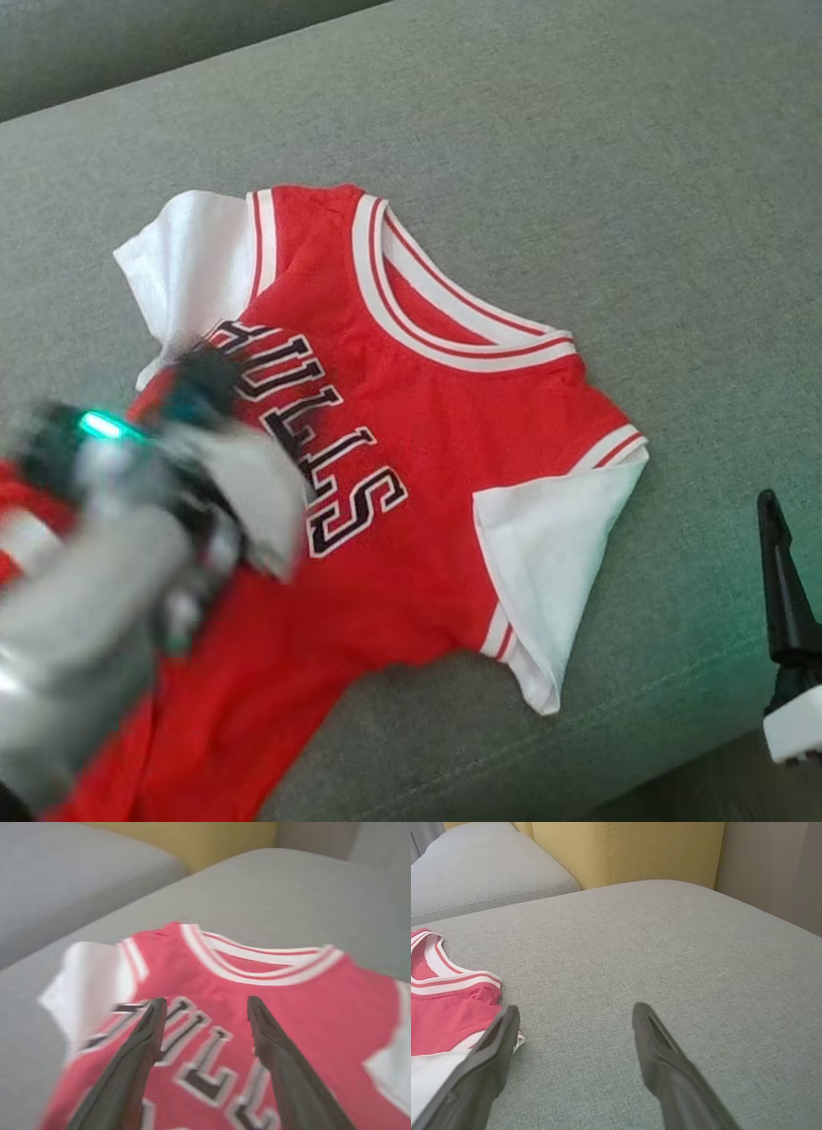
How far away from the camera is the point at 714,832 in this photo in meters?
0.688

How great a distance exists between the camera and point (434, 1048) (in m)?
0.181

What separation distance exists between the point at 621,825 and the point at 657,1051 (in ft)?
2.016

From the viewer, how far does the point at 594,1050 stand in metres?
0.203

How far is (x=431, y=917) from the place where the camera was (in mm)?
594

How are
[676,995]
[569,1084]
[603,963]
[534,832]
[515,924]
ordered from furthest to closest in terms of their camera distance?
[534,832], [515,924], [603,963], [676,995], [569,1084]

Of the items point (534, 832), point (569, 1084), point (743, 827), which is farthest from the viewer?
point (534, 832)

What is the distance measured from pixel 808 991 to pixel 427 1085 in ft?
0.981

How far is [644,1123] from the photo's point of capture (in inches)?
6.53

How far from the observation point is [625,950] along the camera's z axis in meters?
0.303

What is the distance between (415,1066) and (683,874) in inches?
27.00

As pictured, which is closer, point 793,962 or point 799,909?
point 793,962

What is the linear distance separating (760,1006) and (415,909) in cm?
69.7

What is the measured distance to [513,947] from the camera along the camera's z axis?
311 millimetres

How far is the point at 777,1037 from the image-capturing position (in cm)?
21.8

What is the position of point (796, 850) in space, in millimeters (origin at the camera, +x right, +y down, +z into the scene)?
(332, -235, 585)

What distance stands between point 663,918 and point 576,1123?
278 millimetres

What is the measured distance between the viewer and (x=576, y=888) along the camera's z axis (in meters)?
0.734

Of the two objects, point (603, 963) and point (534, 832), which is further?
point (534, 832)

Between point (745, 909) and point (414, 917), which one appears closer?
point (745, 909)

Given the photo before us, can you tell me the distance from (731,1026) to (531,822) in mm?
1578

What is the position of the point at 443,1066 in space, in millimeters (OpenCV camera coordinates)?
(-110, 57, 162)

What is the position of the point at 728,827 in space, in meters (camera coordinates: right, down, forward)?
(0.252, -0.337, 0.695)
